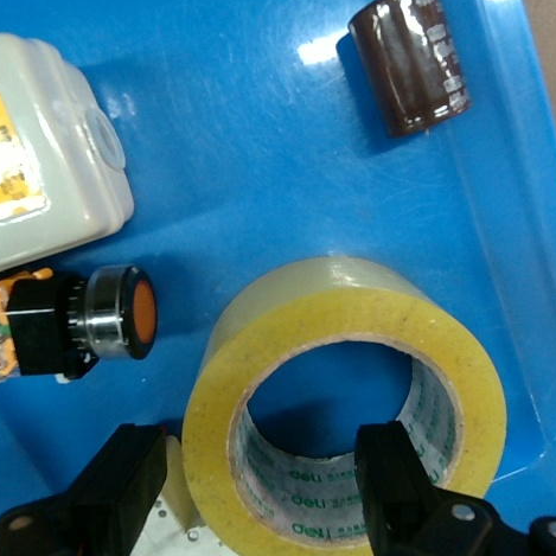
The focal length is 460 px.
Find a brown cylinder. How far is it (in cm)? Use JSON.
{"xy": [410, 61], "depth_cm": 14.5}
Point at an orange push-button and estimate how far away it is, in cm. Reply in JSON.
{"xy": [53, 325], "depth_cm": 15.5}
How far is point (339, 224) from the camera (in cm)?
18.2
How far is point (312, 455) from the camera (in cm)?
20.9
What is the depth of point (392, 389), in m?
0.203
